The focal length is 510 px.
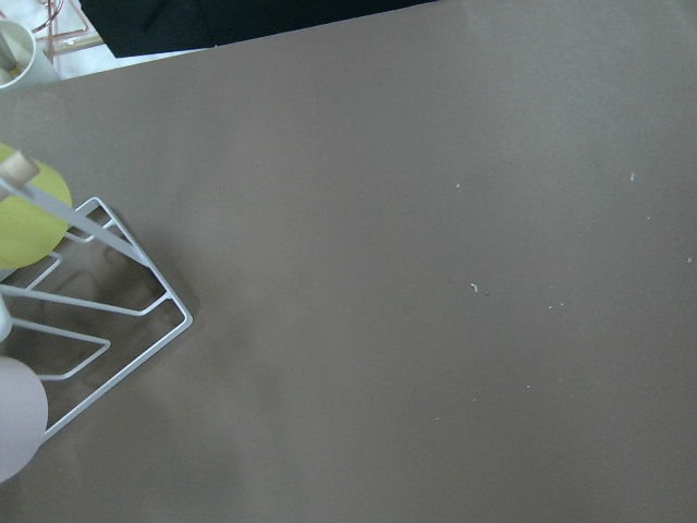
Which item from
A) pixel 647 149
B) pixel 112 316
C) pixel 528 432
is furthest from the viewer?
pixel 647 149

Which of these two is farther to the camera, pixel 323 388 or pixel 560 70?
pixel 560 70

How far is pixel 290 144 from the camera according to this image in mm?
435

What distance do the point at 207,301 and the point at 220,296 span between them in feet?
0.035

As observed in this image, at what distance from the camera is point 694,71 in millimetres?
445

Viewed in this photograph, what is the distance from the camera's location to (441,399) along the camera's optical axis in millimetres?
384

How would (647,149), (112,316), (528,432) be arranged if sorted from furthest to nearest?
(647,149) > (112,316) > (528,432)

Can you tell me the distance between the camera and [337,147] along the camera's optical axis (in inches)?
17.07

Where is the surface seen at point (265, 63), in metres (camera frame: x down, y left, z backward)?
(-0.179, 0.075, -0.453)

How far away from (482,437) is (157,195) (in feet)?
1.063

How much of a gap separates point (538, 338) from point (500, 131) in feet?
0.582

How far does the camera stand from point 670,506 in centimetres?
36.4

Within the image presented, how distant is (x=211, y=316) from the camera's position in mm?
401

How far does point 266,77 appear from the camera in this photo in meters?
0.450

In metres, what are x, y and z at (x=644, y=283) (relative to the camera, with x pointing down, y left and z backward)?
(0.015, -0.235, -0.402)

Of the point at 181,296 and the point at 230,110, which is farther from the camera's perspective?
the point at 230,110

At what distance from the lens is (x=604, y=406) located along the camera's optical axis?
380 millimetres

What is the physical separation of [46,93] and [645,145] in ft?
1.722

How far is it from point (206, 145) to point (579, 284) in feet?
1.082

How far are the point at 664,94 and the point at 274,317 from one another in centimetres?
38.7

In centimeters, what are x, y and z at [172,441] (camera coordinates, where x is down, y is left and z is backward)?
(13.3, 13.2, -38.0)

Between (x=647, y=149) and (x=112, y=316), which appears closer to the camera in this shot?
(x=112, y=316)

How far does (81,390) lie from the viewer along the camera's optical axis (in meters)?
0.388
